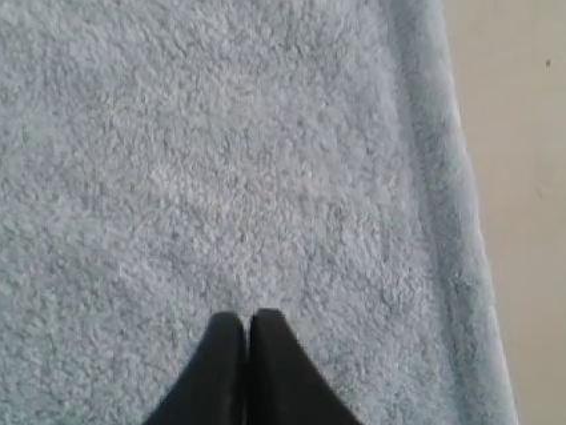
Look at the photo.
1. What's the distance from my viewpoint to the spot at pixel [484, 140] in inches? Just the number.
10.0
2. I want to know how far the spot at pixel [189, 372] is from the camera. Use inches. Just the number.
3.7
3. From the camera, how far is the spot at pixel [385, 257] in inches? Just the number.
9.6
4. what is distance between the spot at pixel [484, 140] and the spot at pixel [257, 285]
Use inches. Just the number.
4.0
5. Find the distance between the spot at pixel [189, 372] and the spot at pixel [281, 245]. Use inches. Just the number.
5.6
6. How far is the spot at pixel [149, 316] from where the picture was taken in inches? Just the number.
8.8
7. Estimate the camera's range to the spot at pixel [257, 285]. Use inches. Just the number.
9.2
